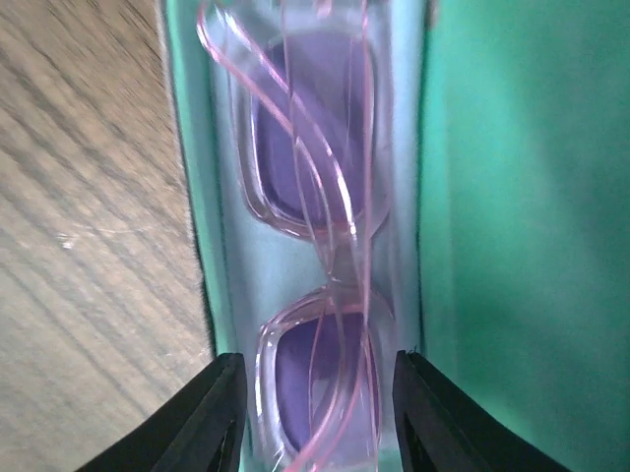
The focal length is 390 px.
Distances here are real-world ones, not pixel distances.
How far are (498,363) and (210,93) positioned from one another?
0.118m

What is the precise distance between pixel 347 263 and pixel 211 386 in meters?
0.055

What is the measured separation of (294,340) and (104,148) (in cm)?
8.3

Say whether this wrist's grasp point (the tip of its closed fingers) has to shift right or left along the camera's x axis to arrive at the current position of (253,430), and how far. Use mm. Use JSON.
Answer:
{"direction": "left", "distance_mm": 21}

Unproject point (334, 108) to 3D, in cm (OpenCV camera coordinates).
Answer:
(0.6, -3.5, 10.6)

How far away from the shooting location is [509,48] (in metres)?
0.100

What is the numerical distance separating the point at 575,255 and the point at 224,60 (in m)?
0.112

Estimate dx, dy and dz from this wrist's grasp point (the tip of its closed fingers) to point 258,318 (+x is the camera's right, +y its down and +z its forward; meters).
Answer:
(-0.019, -0.009, 0.026)

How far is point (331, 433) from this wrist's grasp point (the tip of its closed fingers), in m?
0.039

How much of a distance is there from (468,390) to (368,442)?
0.036m

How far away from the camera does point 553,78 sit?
99mm

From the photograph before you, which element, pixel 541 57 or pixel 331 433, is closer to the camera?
pixel 541 57

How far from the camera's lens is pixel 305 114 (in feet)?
0.349

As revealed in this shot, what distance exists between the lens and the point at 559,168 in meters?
0.104

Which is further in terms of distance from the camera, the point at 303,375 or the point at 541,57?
the point at 303,375

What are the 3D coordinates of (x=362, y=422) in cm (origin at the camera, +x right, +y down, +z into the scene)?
(1.6, 5.9, 12.2)

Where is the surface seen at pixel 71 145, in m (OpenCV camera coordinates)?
(-0.074, -0.028, 0.116)

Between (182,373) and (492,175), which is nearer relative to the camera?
(492,175)

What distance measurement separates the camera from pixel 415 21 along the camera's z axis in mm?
100

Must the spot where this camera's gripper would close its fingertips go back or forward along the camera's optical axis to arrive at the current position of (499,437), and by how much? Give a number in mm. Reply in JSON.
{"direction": "back", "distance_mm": 39}

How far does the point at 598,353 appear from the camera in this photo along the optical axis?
11.2 cm

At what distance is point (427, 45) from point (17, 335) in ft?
0.511

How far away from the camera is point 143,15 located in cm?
11.0

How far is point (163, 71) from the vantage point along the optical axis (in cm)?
11.3

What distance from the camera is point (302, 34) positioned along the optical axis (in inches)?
3.99
